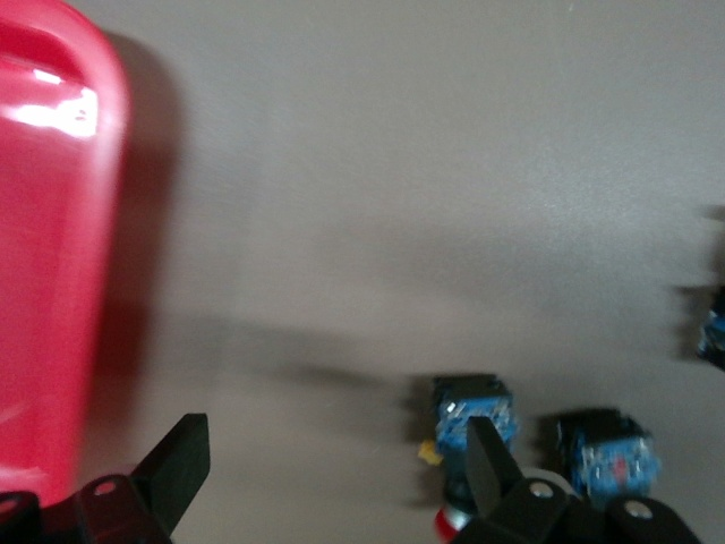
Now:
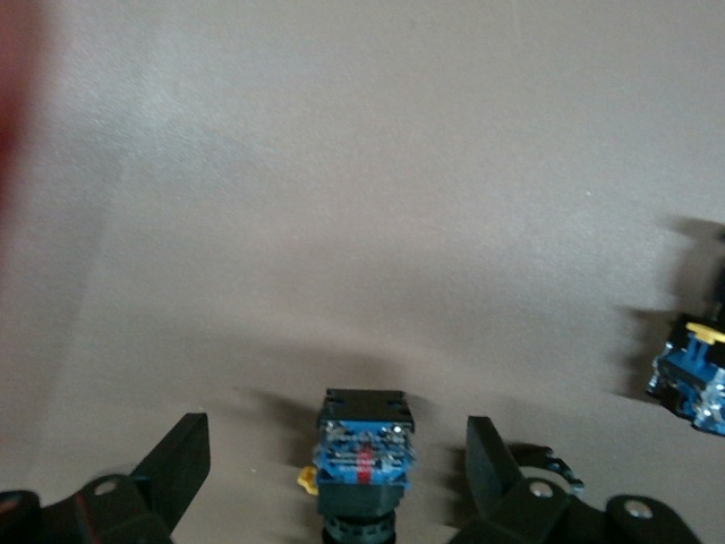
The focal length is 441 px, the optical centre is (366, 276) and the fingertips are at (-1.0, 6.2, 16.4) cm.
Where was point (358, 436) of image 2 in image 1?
[471, 413]
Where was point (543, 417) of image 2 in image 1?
[611, 383]
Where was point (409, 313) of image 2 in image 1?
[492, 309]
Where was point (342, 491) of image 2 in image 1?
[460, 459]
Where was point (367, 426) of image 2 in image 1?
[478, 404]
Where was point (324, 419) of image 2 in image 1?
[442, 402]
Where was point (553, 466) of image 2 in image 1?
[622, 425]
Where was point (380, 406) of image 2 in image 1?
[481, 387]
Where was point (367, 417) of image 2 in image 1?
[476, 396]
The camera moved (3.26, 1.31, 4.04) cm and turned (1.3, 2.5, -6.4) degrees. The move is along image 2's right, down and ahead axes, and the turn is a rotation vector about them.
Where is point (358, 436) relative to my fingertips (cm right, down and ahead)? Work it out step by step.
Same point in image 1: (471, 413)
Lens distortion: small
Without the rotation = (471, 413) rotated by (-1.3, -2.5, 6.4) degrees = (435, 433)
Shift in x = 435 - 358 = 77 px
Pixels from centre = 435 - 366 = 69 px
Depth = (focal length * move right - pixels from centre * move ahead) / shift = (441 * 3.26 - 69 * 4.04) / 77 = (1437.66 - 278.76) / 77 = 1158.9 / 77 = 15.1 cm
Right of the camera = (x - centre x) * depth / focal length = (358 - 366) * 15.1 / 441 = -0.3 cm
Down from the camera = (y - centre y) * depth / focal length = (436 - 276) * 15.1 / 441 = 5.5 cm
From the fingertips = (right, down, depth) - fingertips = (-0.3, 5.5, 15.1) - (-1.0, 6.2, 16.4) = (0.7, -0.7, -1.3) cm
Would the fingertips close on that exact spot? yes
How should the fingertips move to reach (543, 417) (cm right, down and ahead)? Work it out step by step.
Same point in image 1: (611, 383)
Lens distortion: small
Without the rotation = (611, 383) rotated by (-1.3, -2.5, 6.4) degrees = (574, 416)
Shift in x = 574 - 543 = 31 px
Pixels from centre = 574 - 366 = 208 px
Depth = (focal length * move right - pixels from centre * move ahead) / shift = (441 * 3.26 - 208 * 4.04) / 31 = (1437.66 - 840.32) / 31 = 597.34 / 31 = 19.3 cm
Right of the camera = (x - centre x) * depth / focal length = (543 - 366) * 19.3 / 441 = 7.7 cm
Down from the camera = (y - centre y) * depth / focal length = (417 - 276) * 19.3 / 441 = 6.2 cm
From the fingertips = (right, down, depth) - fingertips = (7.7, 6.2, 19.3) - (-1.0, 6.2, 16.4) = (8.7, 0.0, 2.9) cm
Would the fingertips close on that exact spot? no
